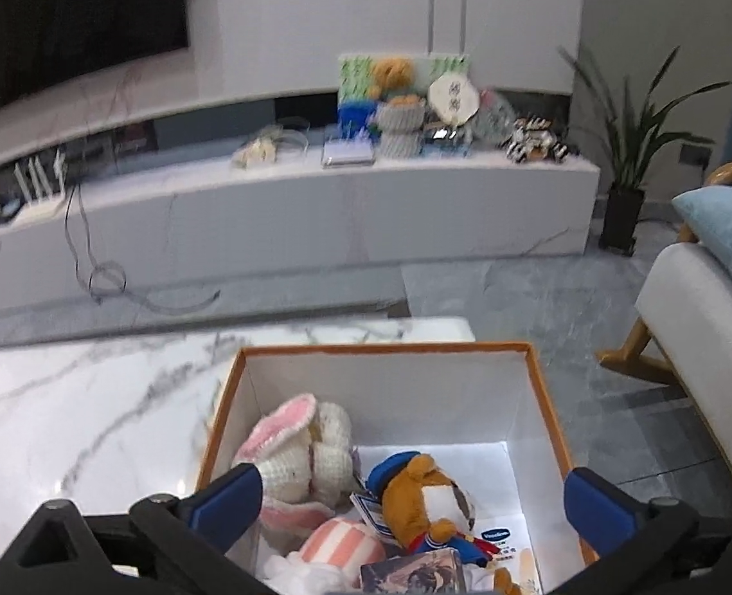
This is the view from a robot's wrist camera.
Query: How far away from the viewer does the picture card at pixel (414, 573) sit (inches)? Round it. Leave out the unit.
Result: 9
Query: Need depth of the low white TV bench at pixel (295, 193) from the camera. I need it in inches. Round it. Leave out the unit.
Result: 52
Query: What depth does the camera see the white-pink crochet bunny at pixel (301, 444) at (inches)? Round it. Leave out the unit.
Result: 12
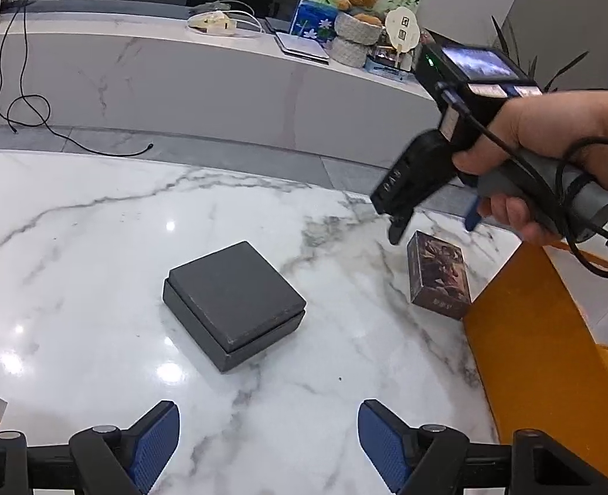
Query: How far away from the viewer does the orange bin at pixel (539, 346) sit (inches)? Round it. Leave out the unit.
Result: 12
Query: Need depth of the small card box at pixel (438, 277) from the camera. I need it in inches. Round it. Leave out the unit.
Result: 16
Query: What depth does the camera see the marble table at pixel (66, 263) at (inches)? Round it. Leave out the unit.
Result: 12
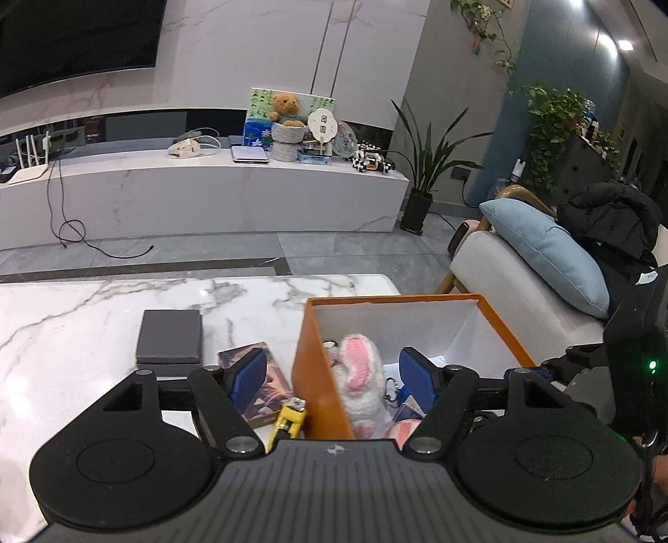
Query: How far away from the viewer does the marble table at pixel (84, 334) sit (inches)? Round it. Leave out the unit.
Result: 11
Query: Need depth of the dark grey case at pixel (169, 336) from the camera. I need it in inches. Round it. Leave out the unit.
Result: 12
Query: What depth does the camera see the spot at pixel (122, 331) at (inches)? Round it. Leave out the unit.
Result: 13
